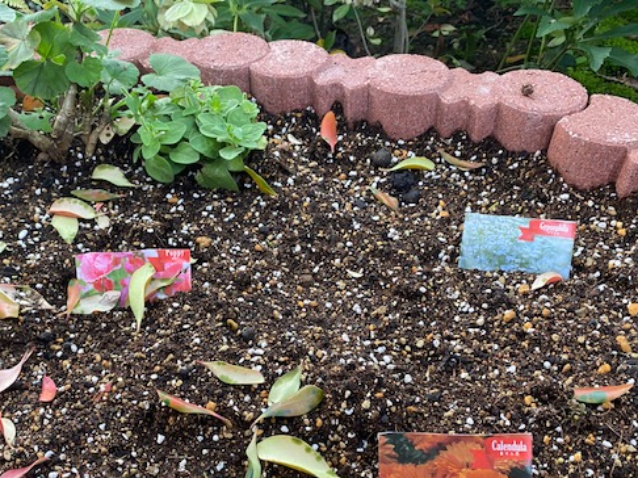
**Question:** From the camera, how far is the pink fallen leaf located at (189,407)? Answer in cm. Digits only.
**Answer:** 81.4

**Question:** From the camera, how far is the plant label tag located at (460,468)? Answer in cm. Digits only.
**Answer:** 79.0

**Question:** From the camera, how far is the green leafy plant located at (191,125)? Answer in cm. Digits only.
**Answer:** 96.2

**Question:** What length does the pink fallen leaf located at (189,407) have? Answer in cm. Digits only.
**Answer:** 5.3

